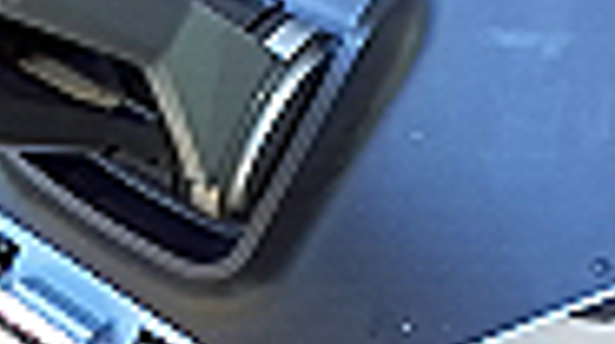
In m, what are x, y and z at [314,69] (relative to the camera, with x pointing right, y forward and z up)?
(0.003, 0.352, 0.059)

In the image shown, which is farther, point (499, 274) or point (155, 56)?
point (499, 274)

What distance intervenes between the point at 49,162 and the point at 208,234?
14.4cm

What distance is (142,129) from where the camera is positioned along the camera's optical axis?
0.880 feet

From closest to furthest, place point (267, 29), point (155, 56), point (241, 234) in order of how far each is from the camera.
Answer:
point (155, 56)
point (267, 29)
point (241, 234)

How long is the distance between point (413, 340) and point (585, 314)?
0.112 metres

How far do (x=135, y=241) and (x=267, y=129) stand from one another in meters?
0.141

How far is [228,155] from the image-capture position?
325mm

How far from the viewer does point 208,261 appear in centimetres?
39.3

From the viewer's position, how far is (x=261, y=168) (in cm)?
35.2

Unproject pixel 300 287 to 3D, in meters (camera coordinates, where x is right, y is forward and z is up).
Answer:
(-0.005, 0.400, -0.078)

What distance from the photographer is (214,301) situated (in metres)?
0.417

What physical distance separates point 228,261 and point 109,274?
0.385ft

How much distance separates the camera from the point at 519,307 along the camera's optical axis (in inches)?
15.07

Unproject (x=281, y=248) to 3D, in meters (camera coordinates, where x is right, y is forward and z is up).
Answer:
(-0.018, 0.400, -0.051)

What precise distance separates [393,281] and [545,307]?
89 millimetres

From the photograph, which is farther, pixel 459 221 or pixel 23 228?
pixel 23 228

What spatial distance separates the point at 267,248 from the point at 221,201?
70 millimetres

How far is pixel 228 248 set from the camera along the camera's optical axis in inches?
15.83

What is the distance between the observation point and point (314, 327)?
1.315 feet

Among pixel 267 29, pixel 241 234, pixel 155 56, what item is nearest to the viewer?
pixel 155 56

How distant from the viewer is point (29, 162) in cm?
43.9
